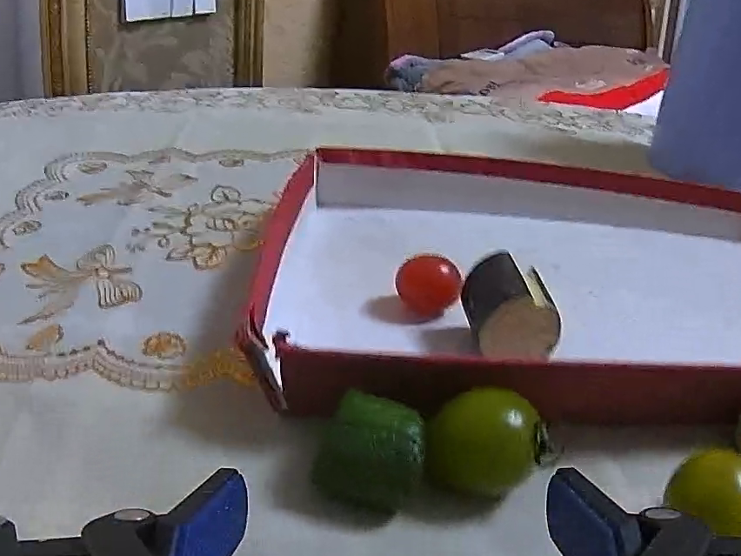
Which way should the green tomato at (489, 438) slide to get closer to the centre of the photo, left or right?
left

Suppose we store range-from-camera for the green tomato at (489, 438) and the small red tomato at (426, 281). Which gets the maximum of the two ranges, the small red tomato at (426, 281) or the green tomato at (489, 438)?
the small red tomato

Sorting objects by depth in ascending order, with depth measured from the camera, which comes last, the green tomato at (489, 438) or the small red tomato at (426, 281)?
the small red tomato

